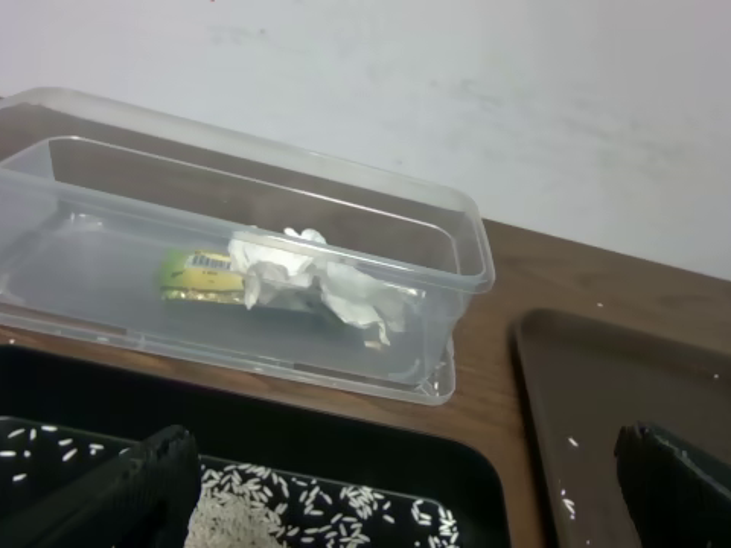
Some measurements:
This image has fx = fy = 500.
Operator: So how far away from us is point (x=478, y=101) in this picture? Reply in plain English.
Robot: From the lens, point (x=478, y=101) is about 55.4cm away.
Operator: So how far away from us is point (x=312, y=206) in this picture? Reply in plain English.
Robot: From the lens, point (x=312, y=206) is about 40.5cm away.
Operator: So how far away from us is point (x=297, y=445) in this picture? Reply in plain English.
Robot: From the lens, point (x=297, y=445) is about 26.3cm away.
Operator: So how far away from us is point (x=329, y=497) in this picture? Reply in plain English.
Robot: From the lens, point (x=329, y=497) is about 26.1cm away.
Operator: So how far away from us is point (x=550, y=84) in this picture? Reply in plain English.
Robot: From the lens, point (x=550, y=84) is about 53.6cm away.
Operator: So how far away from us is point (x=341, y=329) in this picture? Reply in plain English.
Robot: From the lens, point (x=341, y=329) is about 31.1cm away.
